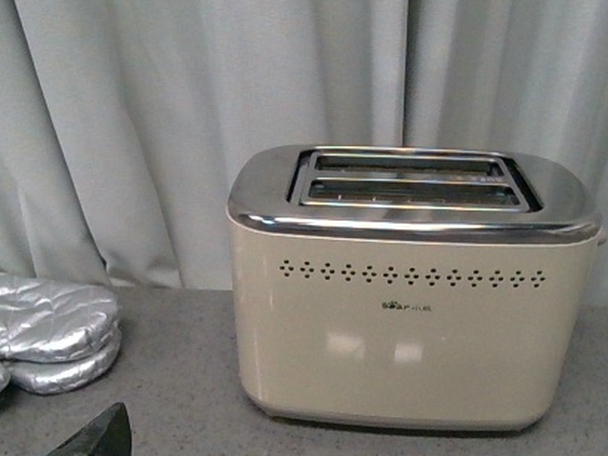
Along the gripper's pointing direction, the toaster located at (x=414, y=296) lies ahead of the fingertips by 256 millimeters.
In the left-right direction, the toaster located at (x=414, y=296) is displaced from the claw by 58 millimeters to the right.
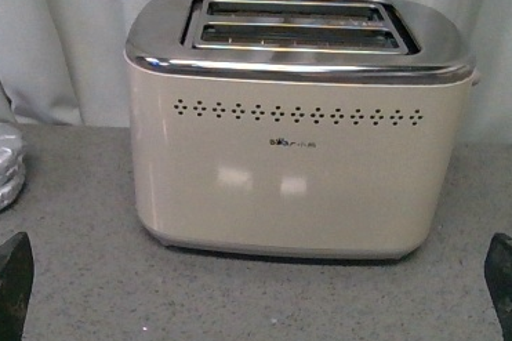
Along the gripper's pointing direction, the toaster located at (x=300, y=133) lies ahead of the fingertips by 255 millimeters.
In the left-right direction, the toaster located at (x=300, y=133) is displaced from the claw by 59 millimeters to the right.
